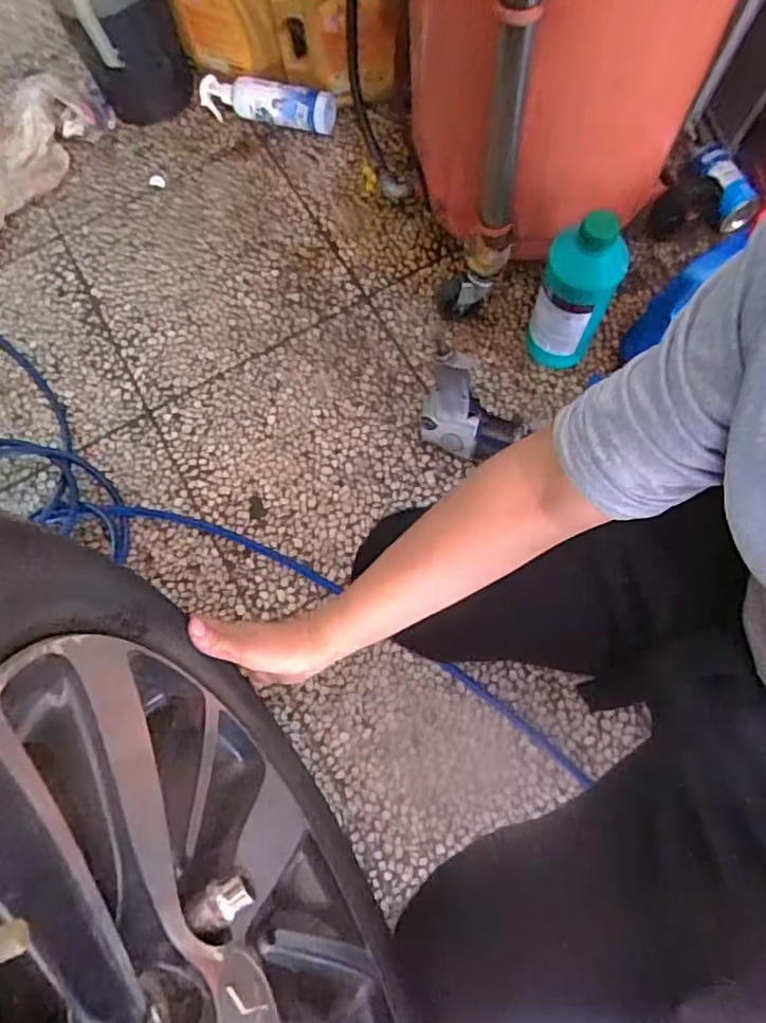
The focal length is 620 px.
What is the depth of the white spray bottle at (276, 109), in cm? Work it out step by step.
Endpoints: (198, 94), (336, 113)
Physical size ≈ 24.4 cm
Size in pixels = √((336 − 198)² + (113 − 94)²) = 139 px
Depth = focal length × physical size / size in pixels = 620 × 24.4 / 139 = 108.8 cm
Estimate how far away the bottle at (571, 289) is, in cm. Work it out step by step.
Endpoints: (612, 212), (536, 364)
Physical size ≈ 23.2 cm
Size in pixels = √((612 − 536)² + (364 − 212)²) = 170 px
Depth = focal length × physical size / size in pixels = 620 × 23.2 / 170 = 84.6 cm
